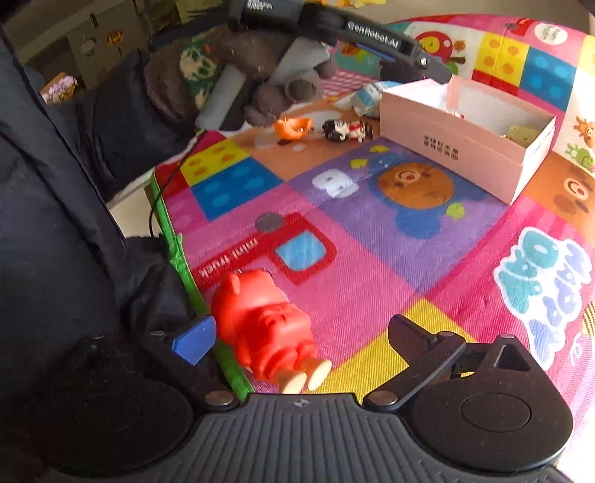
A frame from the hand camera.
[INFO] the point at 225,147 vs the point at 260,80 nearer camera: point at 260,80
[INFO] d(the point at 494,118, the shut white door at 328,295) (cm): not in view
